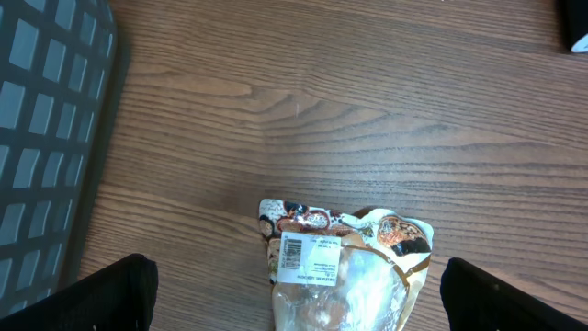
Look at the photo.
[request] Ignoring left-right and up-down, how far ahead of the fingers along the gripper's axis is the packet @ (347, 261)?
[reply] approximately 4.6 inches
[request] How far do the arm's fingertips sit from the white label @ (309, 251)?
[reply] approximately 6.0 inches
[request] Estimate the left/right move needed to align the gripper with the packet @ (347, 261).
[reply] right 1.7 inches
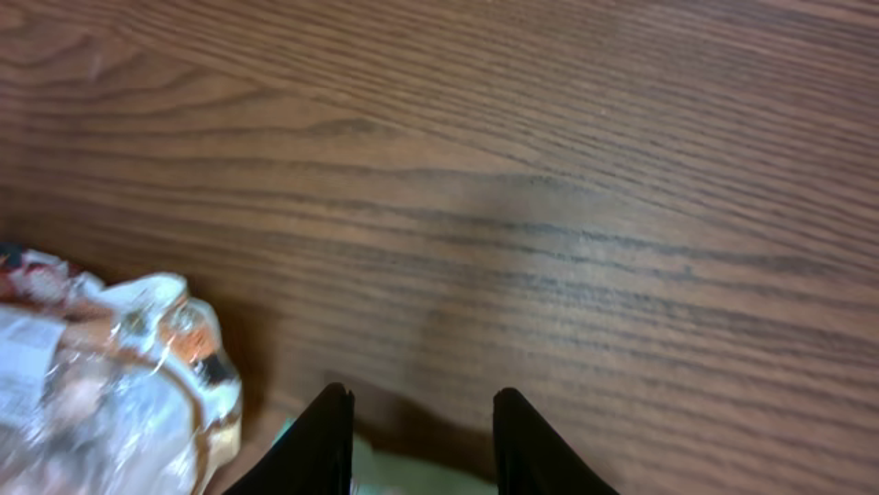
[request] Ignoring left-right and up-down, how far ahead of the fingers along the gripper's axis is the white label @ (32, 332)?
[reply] approximately 2.5 inches
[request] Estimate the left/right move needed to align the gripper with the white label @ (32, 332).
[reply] left 6.0 inches
